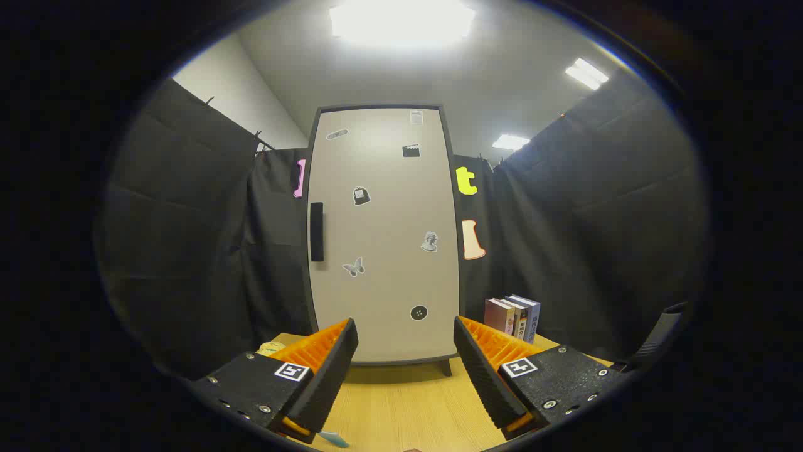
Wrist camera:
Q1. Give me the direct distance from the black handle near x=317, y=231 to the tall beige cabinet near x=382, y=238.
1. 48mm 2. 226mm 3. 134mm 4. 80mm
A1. 3

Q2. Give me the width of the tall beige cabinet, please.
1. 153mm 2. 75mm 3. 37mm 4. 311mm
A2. 4

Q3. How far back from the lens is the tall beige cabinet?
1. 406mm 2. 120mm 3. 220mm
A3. 1

